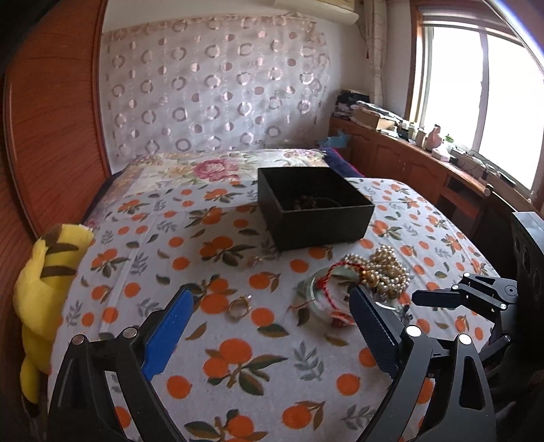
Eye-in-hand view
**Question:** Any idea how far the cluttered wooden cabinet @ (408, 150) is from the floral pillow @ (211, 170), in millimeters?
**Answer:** about 1372 millimeters

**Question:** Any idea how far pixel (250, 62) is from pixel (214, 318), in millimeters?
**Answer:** about 2153 millimeters

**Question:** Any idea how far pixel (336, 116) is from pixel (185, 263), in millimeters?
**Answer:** about 2360 millimeters

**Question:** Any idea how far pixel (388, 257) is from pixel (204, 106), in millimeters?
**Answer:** about 2052 millimeters

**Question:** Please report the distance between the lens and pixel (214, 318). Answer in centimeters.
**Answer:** about 17.5 centimeters

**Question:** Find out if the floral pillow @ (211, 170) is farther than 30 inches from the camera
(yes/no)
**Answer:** yes

